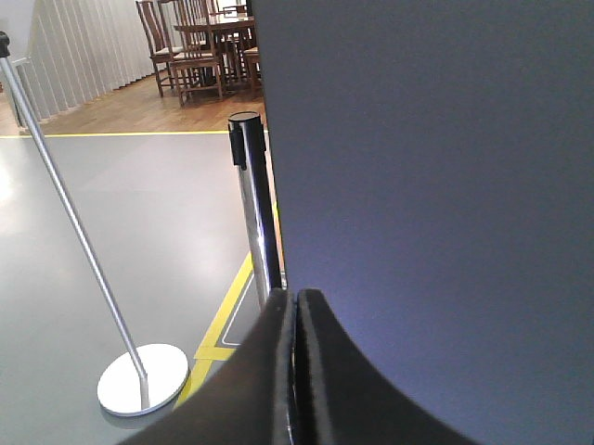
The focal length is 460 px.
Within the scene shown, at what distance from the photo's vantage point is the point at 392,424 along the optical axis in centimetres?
6.3

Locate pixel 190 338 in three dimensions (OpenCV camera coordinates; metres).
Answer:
(-0.362, 0.458, 1.603)

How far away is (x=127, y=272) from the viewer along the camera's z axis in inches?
80.53

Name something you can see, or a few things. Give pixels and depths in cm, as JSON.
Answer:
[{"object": "grey door", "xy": [437, 204], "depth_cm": 45.5}]

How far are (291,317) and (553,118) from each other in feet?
1.26

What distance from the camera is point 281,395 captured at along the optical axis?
0.07 meters

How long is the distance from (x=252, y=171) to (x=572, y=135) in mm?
592

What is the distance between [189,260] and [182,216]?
48.9 centimetres

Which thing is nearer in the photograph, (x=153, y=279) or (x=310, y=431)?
(x=310, y=431)

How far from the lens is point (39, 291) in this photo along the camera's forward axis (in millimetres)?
1989

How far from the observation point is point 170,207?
2.60m

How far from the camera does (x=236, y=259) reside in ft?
6.65

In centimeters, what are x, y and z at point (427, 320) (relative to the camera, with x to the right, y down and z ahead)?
(15.2, 12.8, 52.3)

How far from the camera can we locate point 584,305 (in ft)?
1.55

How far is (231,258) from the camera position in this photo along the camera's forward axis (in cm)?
204.0

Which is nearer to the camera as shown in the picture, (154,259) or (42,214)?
(154,259)

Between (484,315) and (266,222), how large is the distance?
20.94 inches

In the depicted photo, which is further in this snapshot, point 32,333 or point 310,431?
point 32,333
